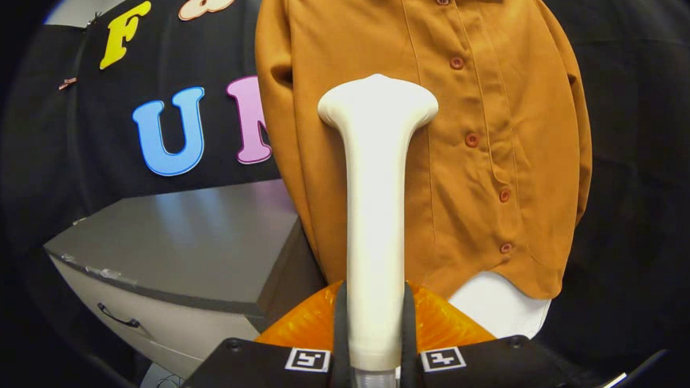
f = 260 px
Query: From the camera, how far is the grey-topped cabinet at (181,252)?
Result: 8.2 inches
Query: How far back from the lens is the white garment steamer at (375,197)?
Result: 5.7 inches
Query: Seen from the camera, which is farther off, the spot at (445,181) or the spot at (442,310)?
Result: The spot at (445,181)
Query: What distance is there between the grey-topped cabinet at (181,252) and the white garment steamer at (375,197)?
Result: 7.8 inches
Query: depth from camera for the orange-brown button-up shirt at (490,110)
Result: 9.6 inches
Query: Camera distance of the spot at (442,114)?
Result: 9.9 inches
